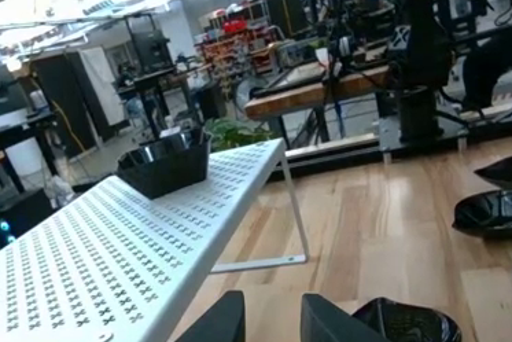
how far sideways is the glossy black wavy-edged mini plate at pixel (x=500, y=213) from the tool tip
Report lengths in millimetres. A rough figure will do. Say it as you would aloud.
right by two hundred forty millimetres
How far in front of the tool tip does the glossy black wavy-edged mini plate at pixel (x=500, y=213) sit along the gripper's axis, ignoring sideways offset? Report lengths in millimetres. A rough figure will do. Say it as you would aloud.
three hundred eleven millimetres
